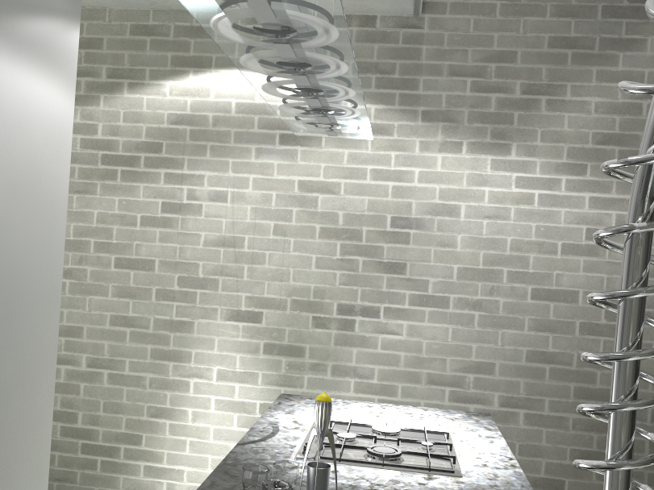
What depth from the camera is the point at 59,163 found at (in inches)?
120

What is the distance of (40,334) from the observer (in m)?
2.98

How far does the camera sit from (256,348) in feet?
13.7

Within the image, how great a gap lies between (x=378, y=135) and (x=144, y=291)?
5.44ft

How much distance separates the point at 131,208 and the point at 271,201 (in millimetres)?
851

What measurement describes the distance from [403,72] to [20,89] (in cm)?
217

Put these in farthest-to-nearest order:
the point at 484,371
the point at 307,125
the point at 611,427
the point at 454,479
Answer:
the point at 484,371, the point at 307,125, the point at 454,479, the point at 611,427

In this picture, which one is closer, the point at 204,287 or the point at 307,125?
the point at 307,125

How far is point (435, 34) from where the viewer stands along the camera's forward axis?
13.4 ft

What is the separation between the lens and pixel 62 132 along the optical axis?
3.06 metres

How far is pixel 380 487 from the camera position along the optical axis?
1959 millimetres

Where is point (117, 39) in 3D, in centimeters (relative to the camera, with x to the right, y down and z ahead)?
(-126, -124, 429)

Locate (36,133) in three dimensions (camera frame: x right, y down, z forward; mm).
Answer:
(-1165, -448, 2842)

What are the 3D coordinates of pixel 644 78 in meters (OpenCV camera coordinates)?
(1.74, -0.91, 3.97)

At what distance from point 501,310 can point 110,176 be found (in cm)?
242

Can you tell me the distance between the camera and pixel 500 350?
402cm

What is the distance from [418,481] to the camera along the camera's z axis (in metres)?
2.04

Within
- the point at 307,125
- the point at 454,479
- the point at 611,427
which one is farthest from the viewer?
the point at 307,125

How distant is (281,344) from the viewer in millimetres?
4150

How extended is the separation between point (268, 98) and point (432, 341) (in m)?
2.36

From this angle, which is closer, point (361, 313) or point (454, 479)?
point (454, 479)

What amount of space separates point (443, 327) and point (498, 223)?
66cm

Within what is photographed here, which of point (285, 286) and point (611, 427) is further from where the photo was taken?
point (285, 286)
